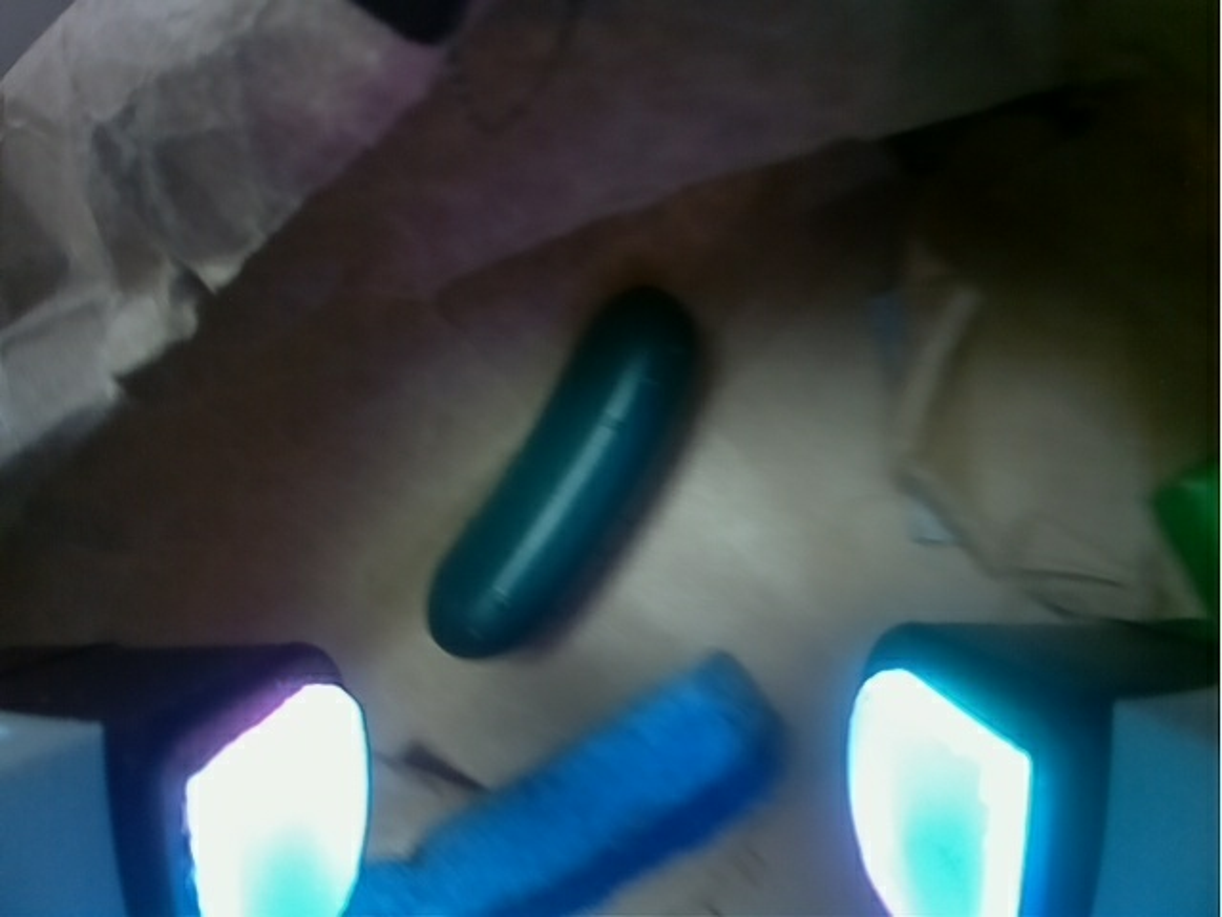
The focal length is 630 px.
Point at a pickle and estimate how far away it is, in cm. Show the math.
Location: (564, 470)
Opposite edges: (468, 658), (684, 307)
Span in the image = √((684 − 468)² + (658 − 307)²) = 412 px
Real span ≈ 7.4 cm
Distance from the camera = focal length × real span / span in the image = 630 × 7.4 / 412 = 11.3 cm
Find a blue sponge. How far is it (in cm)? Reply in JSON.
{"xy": [592, 810], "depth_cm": 9.1}
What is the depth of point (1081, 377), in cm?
10.3
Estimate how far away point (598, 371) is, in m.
0.11
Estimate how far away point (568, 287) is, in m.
0.13
